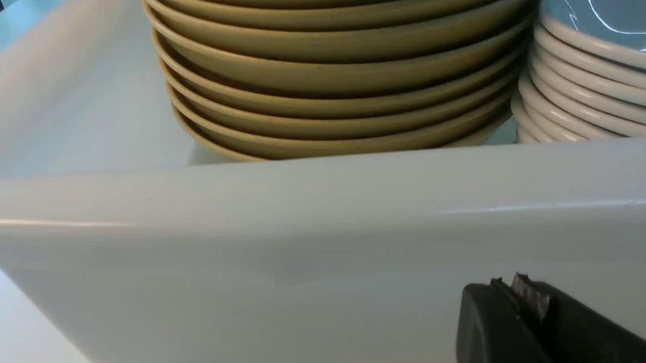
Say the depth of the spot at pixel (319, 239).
12.2 cm.
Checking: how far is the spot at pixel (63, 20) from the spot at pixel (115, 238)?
19.1 cm.
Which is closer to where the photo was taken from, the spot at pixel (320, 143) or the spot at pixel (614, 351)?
The spot at pixel (614, 351).
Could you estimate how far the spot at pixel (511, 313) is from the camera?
9.6 cm.
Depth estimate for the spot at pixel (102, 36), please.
29.1 cm.
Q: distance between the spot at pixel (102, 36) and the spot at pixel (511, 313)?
27.6 cm.
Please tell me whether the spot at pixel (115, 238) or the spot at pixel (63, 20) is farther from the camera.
The spot at pixel (63, 20).
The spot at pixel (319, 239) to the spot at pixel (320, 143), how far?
11.2 cm.
